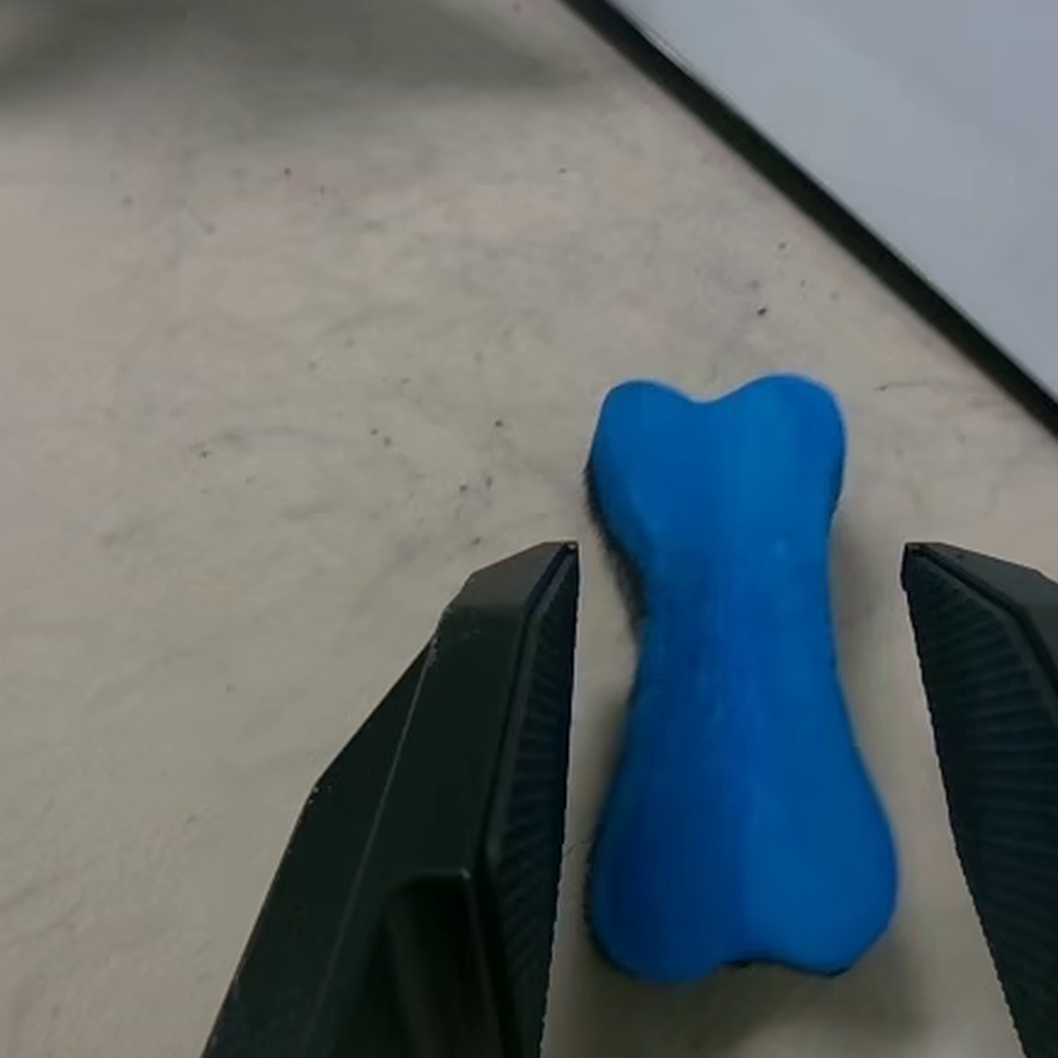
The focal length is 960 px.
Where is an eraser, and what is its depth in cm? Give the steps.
Pixel: (735, 667)
Endpoints: (740, 388), (743, 964)
Span in pixels = √((743 − 740)² + (964 − 388)²) = 576 px
Physical span ≈ 7.2 cm
Distance from the camera = focal length × physical span ÷ span in pixels = 960 × 7.2 ÷ 576 = 12.0 cm
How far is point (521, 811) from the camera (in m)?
0.068
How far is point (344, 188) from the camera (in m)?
0.164
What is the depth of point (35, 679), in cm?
10.8
